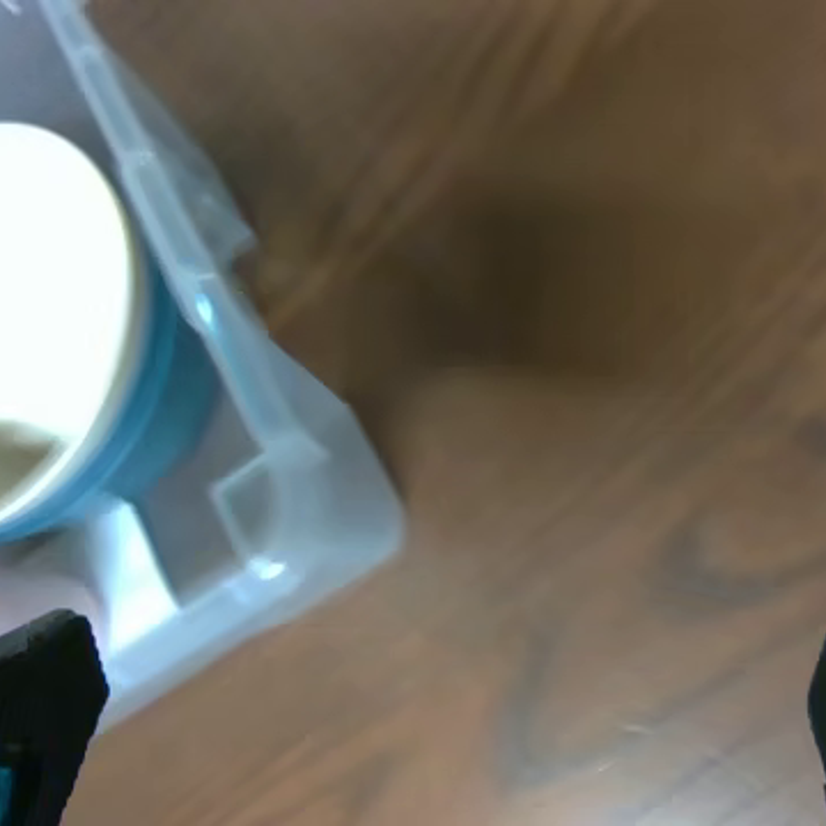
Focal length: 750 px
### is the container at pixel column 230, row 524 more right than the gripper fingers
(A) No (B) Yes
(A)

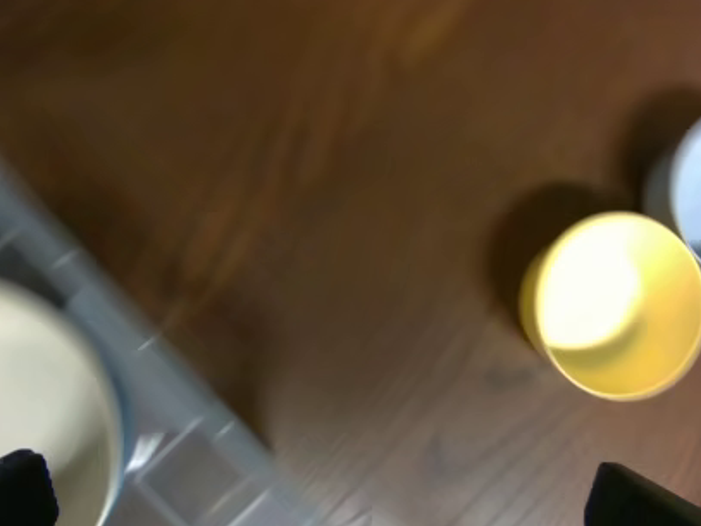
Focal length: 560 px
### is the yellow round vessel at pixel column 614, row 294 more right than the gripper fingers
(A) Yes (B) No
(A)

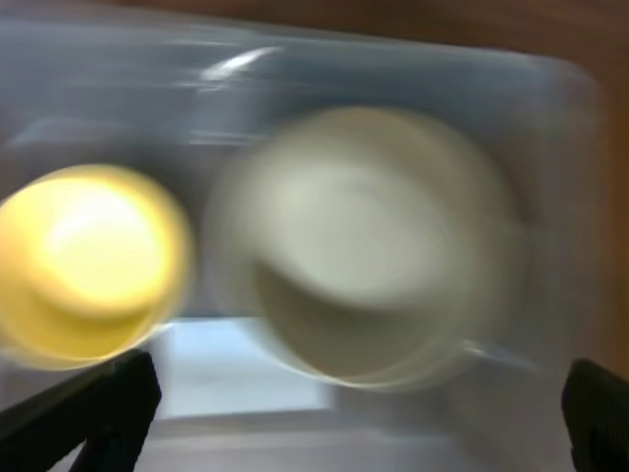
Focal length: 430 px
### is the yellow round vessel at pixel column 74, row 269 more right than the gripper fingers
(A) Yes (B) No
(B)

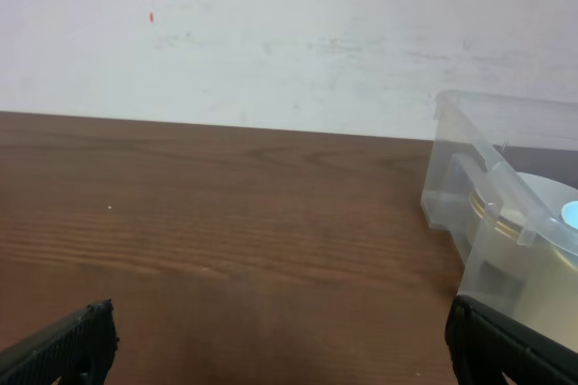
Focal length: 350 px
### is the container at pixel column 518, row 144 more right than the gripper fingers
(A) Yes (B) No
(A)

